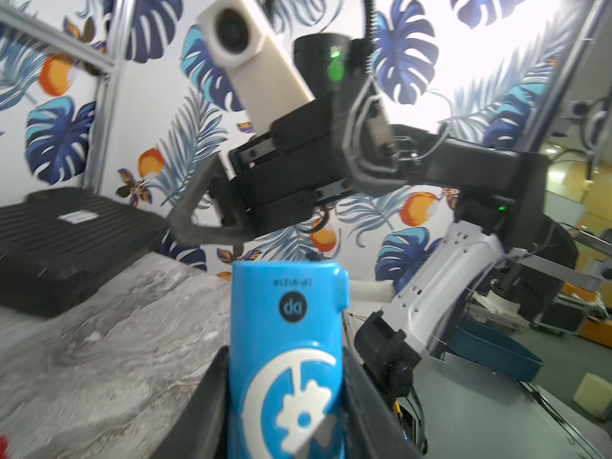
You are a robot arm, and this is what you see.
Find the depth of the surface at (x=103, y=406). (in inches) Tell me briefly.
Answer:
The surface at (x=103, y=406) appears at a camera distance of 11.6 inches.
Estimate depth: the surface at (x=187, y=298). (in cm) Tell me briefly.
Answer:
The camera sees the surface at (x=187, y=298) at a depth of 52.9 centimetres.
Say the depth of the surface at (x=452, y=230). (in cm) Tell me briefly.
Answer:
The range from the camera to the surface at (x=452, y=230) is 41.7 centimetres.
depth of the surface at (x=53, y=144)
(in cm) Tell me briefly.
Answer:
The surface at (x=53, y=144) is at a depth of 53.7 centimetres.
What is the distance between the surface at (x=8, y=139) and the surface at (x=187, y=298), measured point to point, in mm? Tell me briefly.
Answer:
Straight-line distance, the surface at (x=8, y=139) to the surface at (x=187, y=298): 449 millimetres.
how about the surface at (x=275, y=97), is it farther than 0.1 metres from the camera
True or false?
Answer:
true
